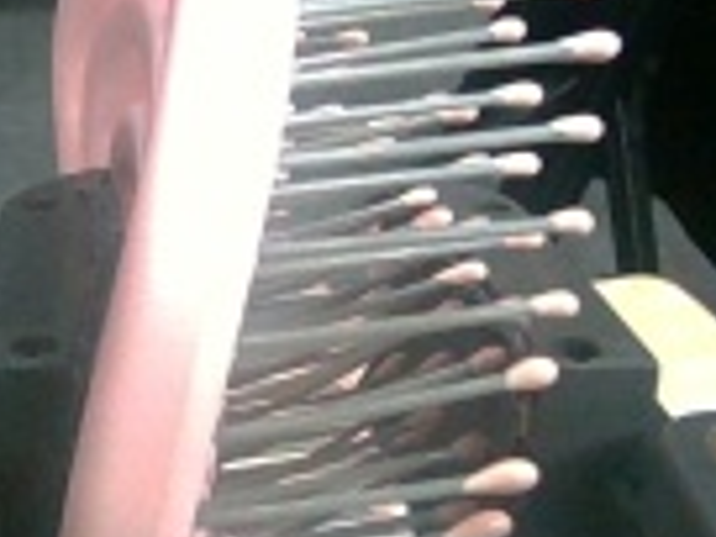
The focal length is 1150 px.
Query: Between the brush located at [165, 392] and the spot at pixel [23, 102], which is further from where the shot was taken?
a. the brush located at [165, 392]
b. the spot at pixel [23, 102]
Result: b.
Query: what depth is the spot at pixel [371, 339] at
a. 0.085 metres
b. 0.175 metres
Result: a.
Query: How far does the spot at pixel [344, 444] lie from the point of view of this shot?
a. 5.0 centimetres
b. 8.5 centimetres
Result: b.
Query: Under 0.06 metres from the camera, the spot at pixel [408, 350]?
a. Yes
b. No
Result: b.
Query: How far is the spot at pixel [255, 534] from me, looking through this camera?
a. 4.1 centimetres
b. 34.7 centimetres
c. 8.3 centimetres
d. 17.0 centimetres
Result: c.
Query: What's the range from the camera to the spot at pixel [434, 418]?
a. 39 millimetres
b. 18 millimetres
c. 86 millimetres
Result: c.
